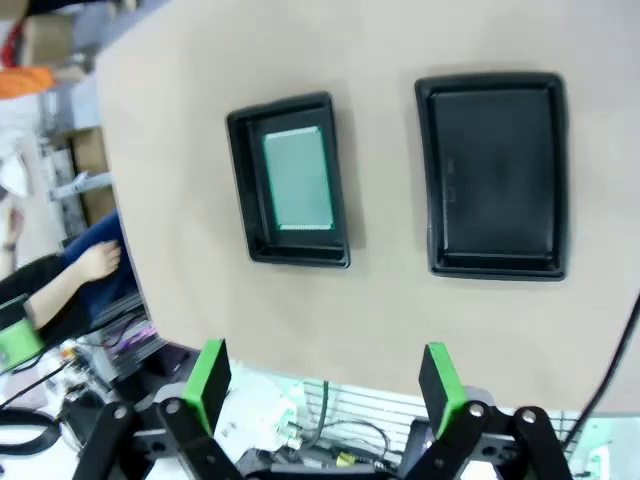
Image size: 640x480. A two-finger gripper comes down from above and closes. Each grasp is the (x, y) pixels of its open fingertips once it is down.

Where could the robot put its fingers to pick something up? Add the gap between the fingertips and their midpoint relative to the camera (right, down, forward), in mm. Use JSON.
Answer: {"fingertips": [[543, 176], [575, 177]], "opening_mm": 33, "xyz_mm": [223, -69, 275]}

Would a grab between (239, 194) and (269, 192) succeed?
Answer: Yes

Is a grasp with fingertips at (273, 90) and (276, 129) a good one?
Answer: Yes

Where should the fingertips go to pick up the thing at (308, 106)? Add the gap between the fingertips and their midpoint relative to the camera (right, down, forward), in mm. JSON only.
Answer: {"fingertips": [[327, 189], [365, 185]], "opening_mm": 45, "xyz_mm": [28, -69, 383]}

